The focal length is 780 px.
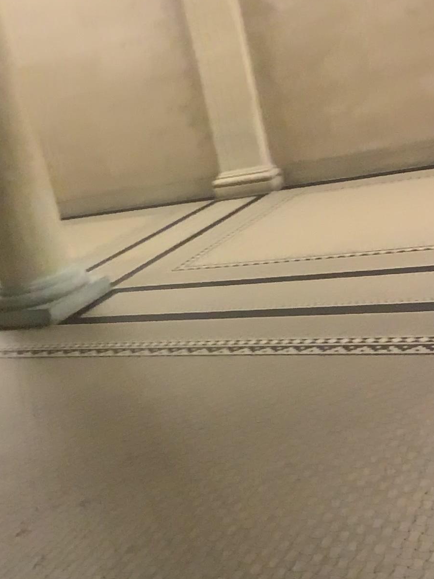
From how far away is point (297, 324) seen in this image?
4.14m

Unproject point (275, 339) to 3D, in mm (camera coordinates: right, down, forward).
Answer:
(298, 253, 4007)

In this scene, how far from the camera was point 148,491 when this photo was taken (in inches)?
110

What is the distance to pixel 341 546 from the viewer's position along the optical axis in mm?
2271

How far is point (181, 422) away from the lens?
3.28 metres

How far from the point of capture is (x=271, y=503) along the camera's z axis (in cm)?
256

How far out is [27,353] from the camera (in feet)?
15.1

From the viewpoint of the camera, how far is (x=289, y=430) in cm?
303

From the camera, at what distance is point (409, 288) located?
14.0ft

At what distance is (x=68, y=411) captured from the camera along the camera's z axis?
11.9 feet

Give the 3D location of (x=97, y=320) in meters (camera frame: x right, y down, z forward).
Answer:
(-0.76, 0.20, 4.91)
